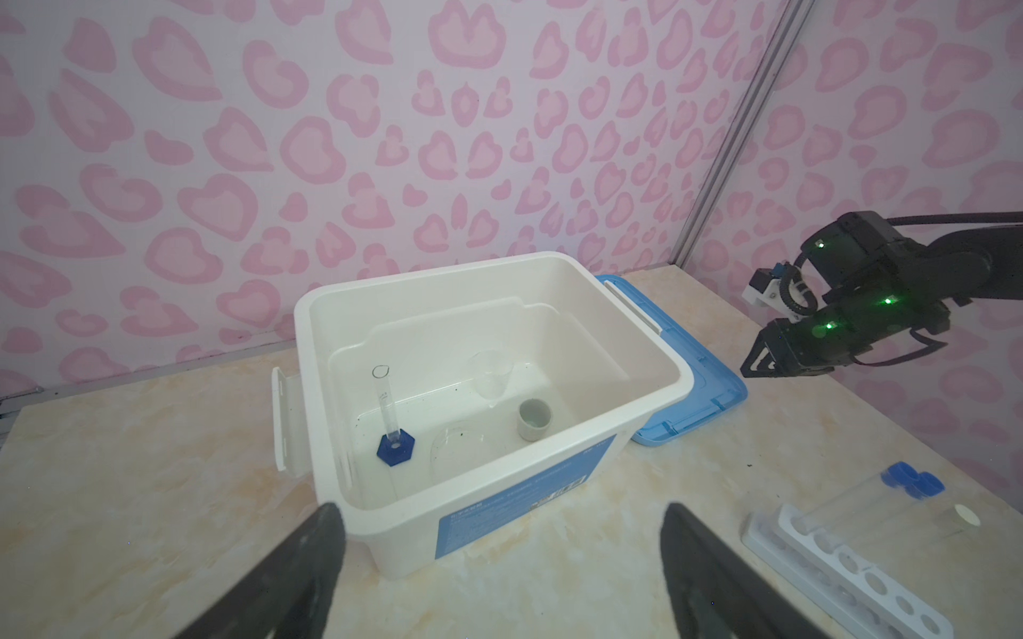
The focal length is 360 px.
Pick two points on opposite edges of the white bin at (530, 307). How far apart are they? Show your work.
True size ≈ 34.5 cm
Edges: (287, 471), (616, 297)
Size in the image = √((616 - 287)² + (471 - 297)²) = 372 px
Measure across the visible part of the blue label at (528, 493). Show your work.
True size ≈ 17.9 cm
Edges: (437, 539), (602, 457)
Size in the image = √((602 - 437)² + (539 - 457)²) = 184 px
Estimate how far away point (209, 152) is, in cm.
38.7
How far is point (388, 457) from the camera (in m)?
0.411
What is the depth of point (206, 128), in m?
0.375
